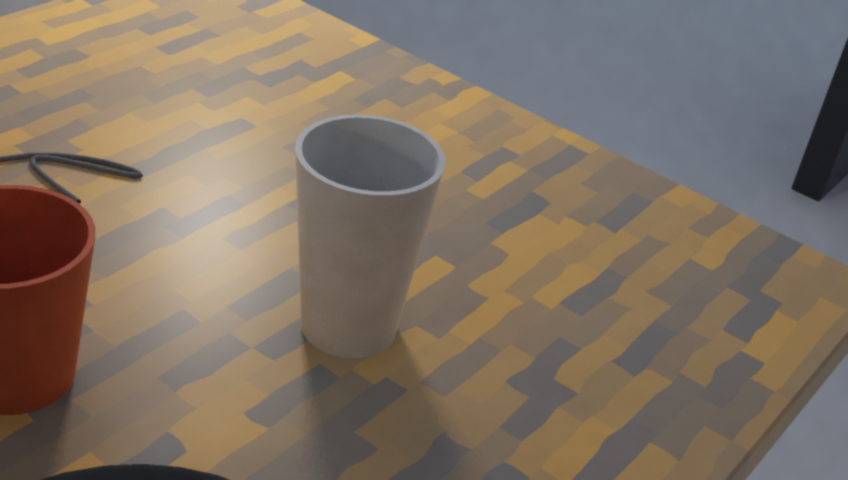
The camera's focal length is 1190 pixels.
Report the depth value at the cup @ 361,227. Measure in cm. 55.3
Guess how far the surface at 56,345 is from the lens. Measure in cm. 53.3
The surface at 781,467 is how far from the camera in cm? 160.0
Estimate the distance between the camera and the surface at 7,379. Measure in cm. 53.1
Is the gap between the camera and the surface at 370,303 smaller than 80 centimeters? Yes
Distance of the surface at 781,467 relative to the cup @ 361,227 in cm? 120.6
What depth does the camera see the surface at 178,472 at in cm? 50.5
Between the surface at 56,345 and the surface at 362,351, how far is it in cm? 15.4
